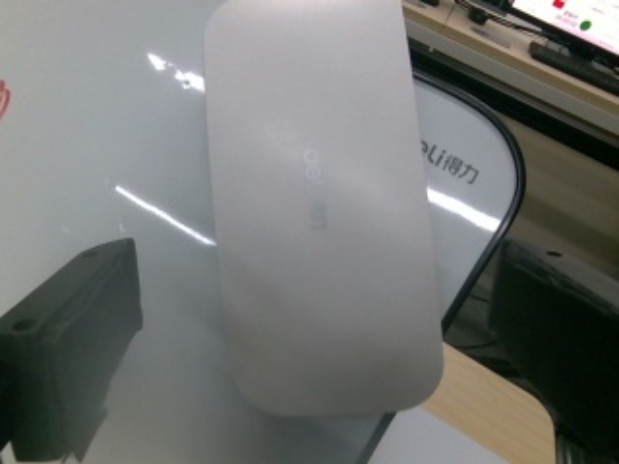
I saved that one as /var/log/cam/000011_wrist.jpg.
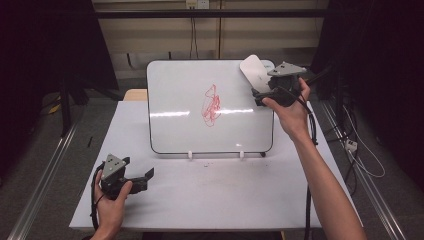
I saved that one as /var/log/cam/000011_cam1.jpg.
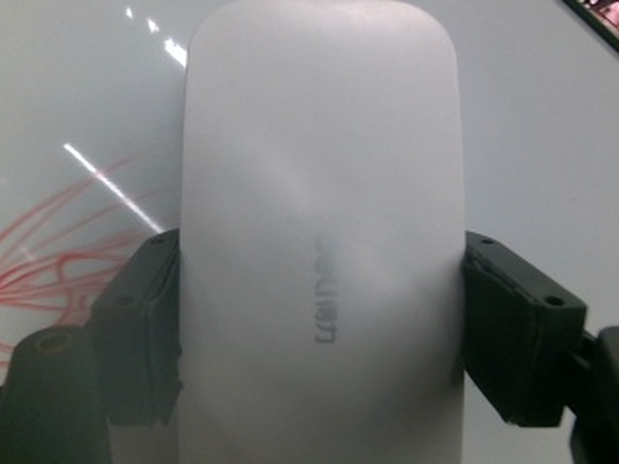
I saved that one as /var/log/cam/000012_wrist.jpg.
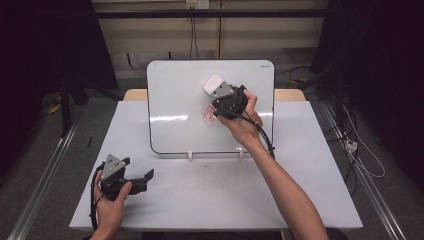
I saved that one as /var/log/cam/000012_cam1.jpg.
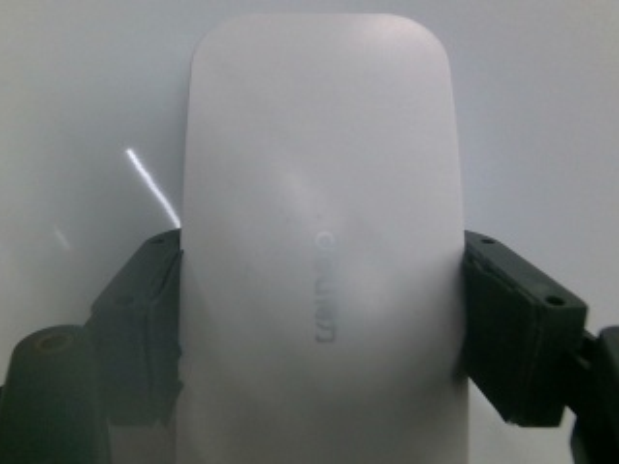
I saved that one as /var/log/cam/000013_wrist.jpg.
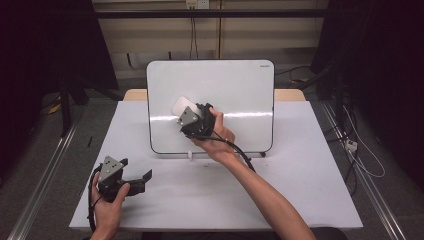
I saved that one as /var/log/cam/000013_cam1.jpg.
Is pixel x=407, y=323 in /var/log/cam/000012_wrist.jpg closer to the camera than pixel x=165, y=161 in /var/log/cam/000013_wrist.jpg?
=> Yes
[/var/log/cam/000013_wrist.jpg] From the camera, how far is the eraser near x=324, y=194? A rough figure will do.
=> 88 millimeters
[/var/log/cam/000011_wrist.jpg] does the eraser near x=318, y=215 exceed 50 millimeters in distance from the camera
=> Yes
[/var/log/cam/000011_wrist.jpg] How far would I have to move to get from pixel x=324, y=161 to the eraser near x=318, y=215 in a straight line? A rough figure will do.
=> 16 millimeters
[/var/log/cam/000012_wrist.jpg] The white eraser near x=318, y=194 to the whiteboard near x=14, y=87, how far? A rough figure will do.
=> 94 millimeters
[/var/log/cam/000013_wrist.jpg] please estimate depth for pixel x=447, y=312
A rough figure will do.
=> 89 millimeters
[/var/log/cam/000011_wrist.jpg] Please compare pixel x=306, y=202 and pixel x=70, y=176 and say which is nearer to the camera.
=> Pixel x=306, y=202
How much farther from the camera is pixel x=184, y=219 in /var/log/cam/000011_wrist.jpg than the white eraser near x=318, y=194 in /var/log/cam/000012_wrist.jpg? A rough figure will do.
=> 66 millimeters
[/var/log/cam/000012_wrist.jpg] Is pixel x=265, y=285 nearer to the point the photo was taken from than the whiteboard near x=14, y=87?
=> Yes
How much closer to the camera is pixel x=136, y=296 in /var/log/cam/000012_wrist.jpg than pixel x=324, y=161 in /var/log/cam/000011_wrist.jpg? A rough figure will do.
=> 59 millimeters
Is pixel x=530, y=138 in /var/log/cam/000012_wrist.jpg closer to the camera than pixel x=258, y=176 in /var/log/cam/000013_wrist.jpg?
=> No
